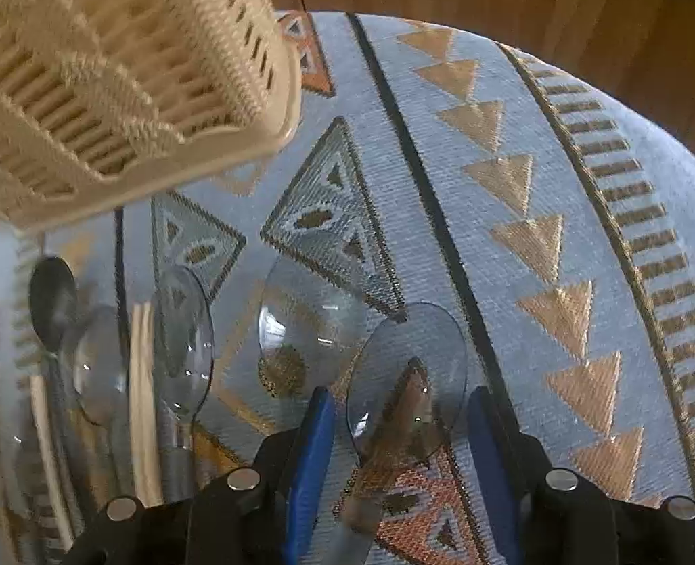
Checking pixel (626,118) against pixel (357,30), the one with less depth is pixel (626,118).
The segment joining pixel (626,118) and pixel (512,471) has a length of 14.2 cm.
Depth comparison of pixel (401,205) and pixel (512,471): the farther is pixel (401,205).
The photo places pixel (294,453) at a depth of 8.8 cm.
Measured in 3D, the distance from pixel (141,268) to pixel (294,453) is 10.3 cm.
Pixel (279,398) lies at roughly 12.7 cm from the camera.
